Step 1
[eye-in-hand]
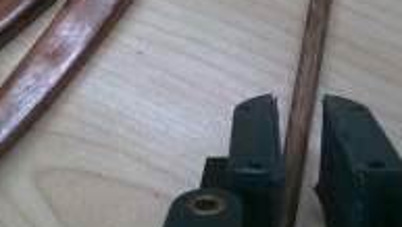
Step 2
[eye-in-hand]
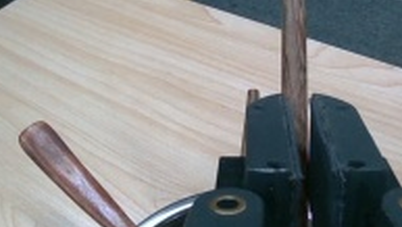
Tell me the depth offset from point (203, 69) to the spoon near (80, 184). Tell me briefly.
Looks like -14.6 cm.

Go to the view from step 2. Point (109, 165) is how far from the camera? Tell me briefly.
It's roughly 31.8 cm from the lens.

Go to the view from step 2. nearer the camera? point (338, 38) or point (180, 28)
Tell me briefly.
That would be point (180, 28).

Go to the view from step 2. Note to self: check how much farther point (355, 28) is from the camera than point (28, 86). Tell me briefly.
Around 87.9 cm, I think.

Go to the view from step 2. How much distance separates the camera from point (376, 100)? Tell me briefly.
I'd estimate 31.6 cm.

